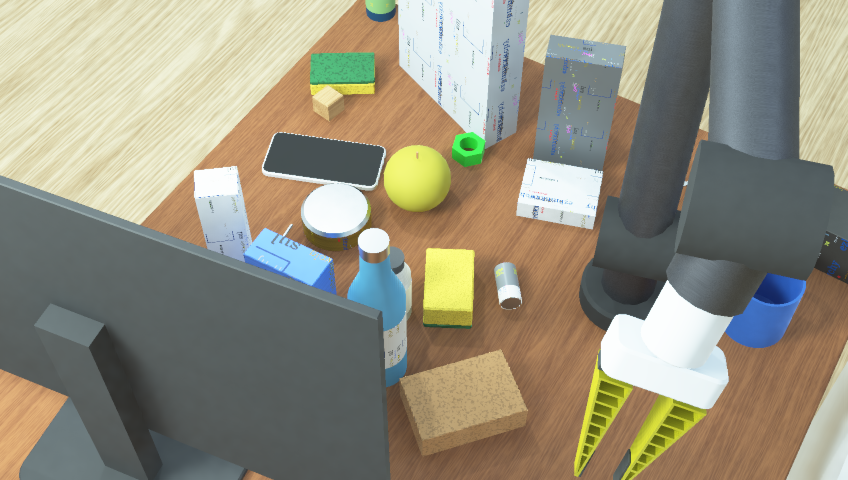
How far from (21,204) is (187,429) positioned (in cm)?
31.2

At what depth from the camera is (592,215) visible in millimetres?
1346

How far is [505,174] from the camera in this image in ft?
4.66

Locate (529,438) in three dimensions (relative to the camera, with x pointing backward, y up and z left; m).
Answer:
(-1.194, -0.214, -0.114)

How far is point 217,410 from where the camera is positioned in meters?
1.00

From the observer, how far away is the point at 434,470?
1171 mm

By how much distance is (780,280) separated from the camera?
4.151 ft

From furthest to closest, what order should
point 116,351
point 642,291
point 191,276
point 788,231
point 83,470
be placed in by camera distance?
point 642,291 > point 83,470 > point 116,351 > point 191,276 > point 788,231

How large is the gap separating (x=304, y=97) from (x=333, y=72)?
5.2 centimetres

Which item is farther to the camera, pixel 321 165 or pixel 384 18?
pixel 384 18

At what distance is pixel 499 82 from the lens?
1.36 m

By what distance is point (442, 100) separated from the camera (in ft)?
4.85

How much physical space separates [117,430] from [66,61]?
5.371ft

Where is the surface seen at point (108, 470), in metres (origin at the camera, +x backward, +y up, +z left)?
(-1.159, -0.241, 0.330)

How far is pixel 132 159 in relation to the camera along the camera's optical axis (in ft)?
7.63

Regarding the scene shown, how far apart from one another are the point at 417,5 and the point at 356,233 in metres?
0.31

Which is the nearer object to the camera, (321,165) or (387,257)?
(387,257)
